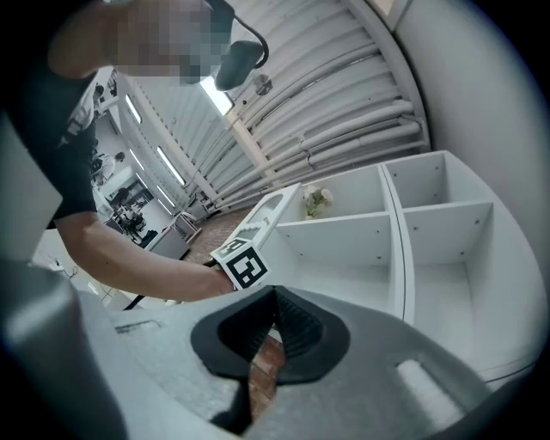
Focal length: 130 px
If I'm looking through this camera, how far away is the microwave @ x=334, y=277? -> This image doesn't seem to have a microwave in it.
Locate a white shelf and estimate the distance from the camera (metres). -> x=344, y=226, 0.366 m
